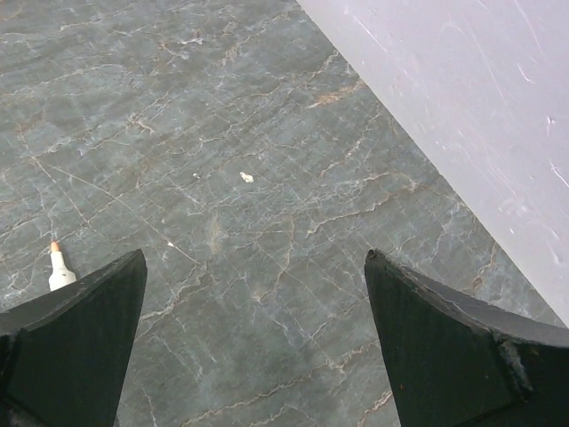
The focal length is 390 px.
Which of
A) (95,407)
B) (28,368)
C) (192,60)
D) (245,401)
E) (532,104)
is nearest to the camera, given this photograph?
(28,368)

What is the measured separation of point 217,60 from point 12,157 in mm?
173

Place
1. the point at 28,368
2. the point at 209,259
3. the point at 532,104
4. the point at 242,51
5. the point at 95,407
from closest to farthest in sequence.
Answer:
the point at 28,368
the point at 95,407
the point at 209,259
the point at 532,104
the point at 242,51

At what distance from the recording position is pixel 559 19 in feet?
0.770

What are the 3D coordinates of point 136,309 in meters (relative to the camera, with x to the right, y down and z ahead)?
(-0.053, 0.034, 0.133)

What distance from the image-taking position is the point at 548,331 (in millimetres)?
77

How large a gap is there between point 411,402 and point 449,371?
0.027 metres

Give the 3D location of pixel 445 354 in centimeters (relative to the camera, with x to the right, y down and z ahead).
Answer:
(3.6, 3.2, 8.8)

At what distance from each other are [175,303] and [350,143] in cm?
18.1

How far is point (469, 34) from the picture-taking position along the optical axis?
281 millimetres

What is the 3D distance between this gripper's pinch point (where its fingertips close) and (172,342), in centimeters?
8.2

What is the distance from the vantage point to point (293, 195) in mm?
264

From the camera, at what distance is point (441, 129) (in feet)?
1.066

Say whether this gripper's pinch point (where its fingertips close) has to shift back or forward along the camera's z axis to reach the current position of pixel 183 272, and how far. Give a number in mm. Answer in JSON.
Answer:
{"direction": "forward", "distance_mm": 67}

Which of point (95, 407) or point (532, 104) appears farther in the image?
point (532, 104)

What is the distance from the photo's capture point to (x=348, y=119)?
0.317 metres

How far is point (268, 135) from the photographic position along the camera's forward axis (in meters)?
0.288

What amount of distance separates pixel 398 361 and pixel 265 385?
100 mm

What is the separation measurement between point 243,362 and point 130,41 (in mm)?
268

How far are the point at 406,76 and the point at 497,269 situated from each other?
176 mm

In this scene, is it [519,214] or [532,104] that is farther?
[519,214]

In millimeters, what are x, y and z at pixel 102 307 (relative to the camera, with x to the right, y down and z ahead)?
(-51, 26, 103)

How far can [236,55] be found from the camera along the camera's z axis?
0.330m

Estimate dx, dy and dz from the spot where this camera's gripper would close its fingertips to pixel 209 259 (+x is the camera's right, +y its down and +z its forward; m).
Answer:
(-0.033, 0.010, 0.075)

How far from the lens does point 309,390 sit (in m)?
0.199

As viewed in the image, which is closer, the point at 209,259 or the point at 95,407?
the point at 95,407

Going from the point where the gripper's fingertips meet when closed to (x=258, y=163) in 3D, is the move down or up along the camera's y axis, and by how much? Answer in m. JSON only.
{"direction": "up", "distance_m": 0.053}
